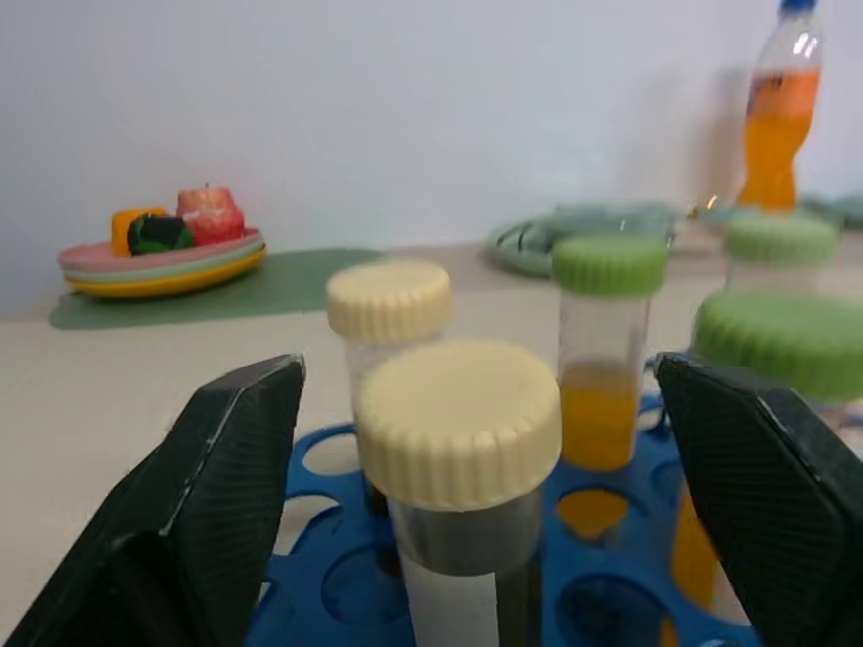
Question: I want a half-size crop that includes the green cap near [595, 266]. Which half do I discard, right or left?
Answer: Left

Question: If a reach ended at the green cap near [595, 266] instead of the cream-capped dark tube near [456, 417], which way must the arm go to fix it, left or right?
Answer: Left

Question: If you crop this photo from the bottom edge upward, is the cream-capped dark tube near [456, 417] the last of the two to be cut away, compared with the green cap near [595, 266]?
Answer: No

